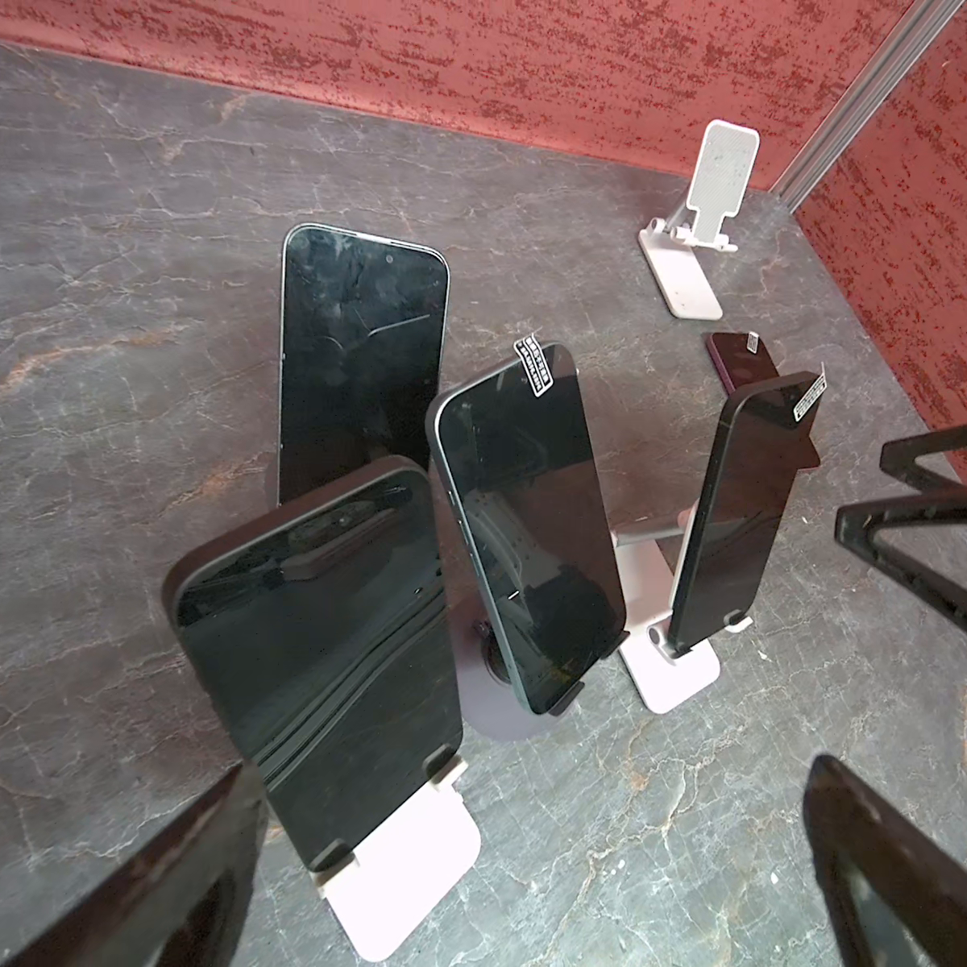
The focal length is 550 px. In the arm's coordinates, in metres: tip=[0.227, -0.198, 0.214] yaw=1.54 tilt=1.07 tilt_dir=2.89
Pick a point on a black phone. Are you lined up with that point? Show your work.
Black phone: at (307, 602)
Spot straight below the gripper: (385, 826)
Error right in the image ≈ -0.043 m
Error up in the image ≈ 0.046 m
Image right, in the arm's axes = (cos(yaw), sin(yaw)) = (cos(1.54), sin(1.54)) = (0.031, 1.000)
Image up, in the arm's axes = (-sin(yaw), cos(yaw)) = (-1.000, 0.031)
Move = error right × image right + error up × image up = -0.043 × (0.031, 1.000) + 0.046 × (-1.000, 0.031) = (-0.047, -0.042) m
Target = tip + move = (0.227, -0.198) + (-0.047, -0.042) = (0.180, -0.240) m
Distance to move = √((-0.047)² + (-0.042)²) = 0.063 m
Lined up (within 0.02 m)? 0.063 ≥ 0.02, so no
